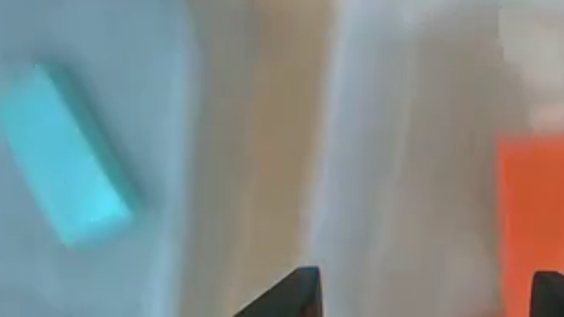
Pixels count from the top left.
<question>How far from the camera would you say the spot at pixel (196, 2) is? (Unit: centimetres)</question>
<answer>I'd say 15.9 cm.</answer>
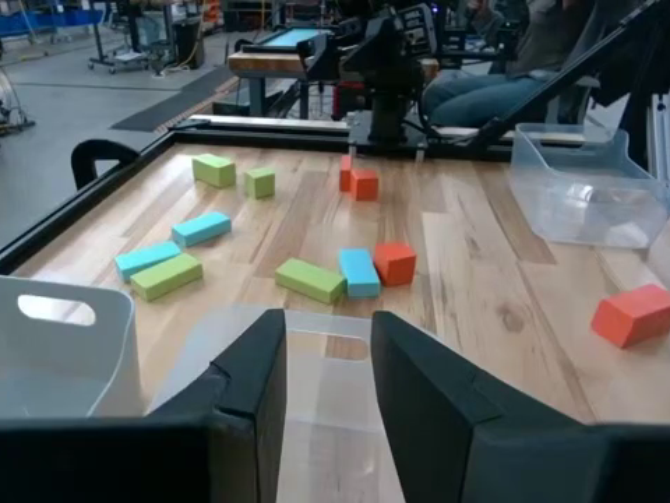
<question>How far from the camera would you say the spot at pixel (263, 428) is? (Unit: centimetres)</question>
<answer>I'd say 6.9 cm.</answer>
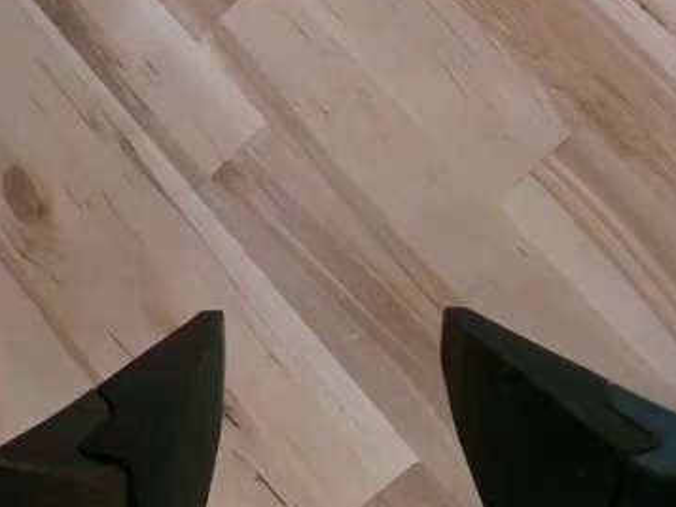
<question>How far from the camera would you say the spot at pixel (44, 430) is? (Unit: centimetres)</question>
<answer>I'd say 6.3 cm.</answer>
